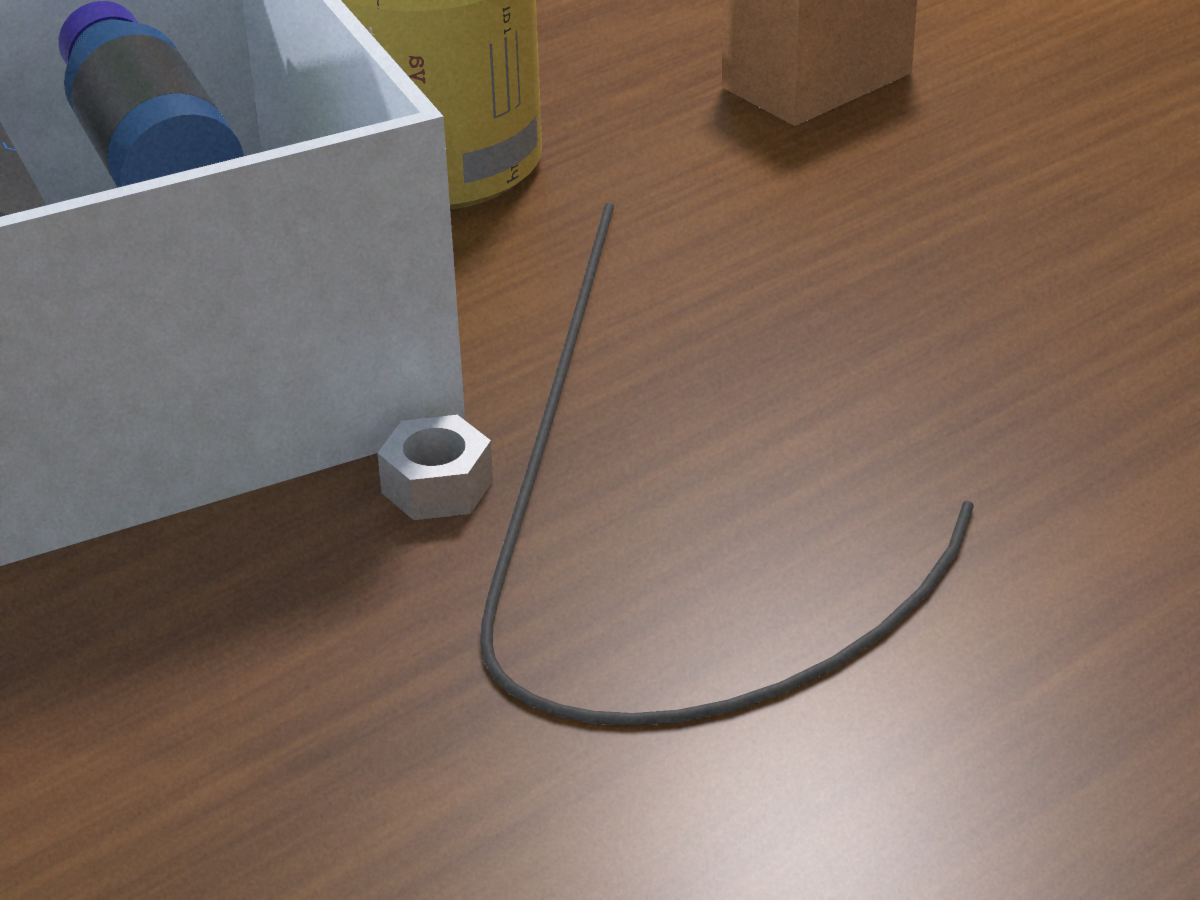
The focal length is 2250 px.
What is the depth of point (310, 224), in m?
0.697
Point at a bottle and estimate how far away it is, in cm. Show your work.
Pixel: (139, 97)
Edges: (82, 127), (188, 65)
Apparent span = √((188 - 82)² + (127 - 65)²) = 123 px
True span ≈ 4.1 cm
Distance from the camera = focal length · true span / apparent span = 2250 · 4.1 / 123 = 75.0 cm
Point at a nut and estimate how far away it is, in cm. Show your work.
Pixel: (435, 467)
Edges: (380, 473), (491, 461)
Apparent span = √((491 - 380)² + (473 - 461)²) = 112 px
True span ≈ 3.6 cm
Distance from the camera = focal length · true span / apparent span = 2250 · 3.6 / 112 = 72.3 cm
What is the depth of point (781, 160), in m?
0.907
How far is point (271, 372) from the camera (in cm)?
72.1
